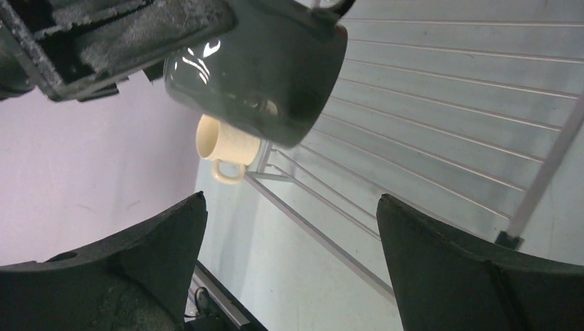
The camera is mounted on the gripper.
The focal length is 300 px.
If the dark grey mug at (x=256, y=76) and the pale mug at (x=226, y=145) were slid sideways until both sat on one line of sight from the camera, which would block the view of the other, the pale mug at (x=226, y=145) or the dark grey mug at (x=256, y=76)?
the dark grey mug
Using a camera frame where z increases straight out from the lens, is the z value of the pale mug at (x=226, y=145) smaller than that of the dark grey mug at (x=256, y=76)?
no
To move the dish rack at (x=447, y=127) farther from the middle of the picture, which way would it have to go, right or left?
right
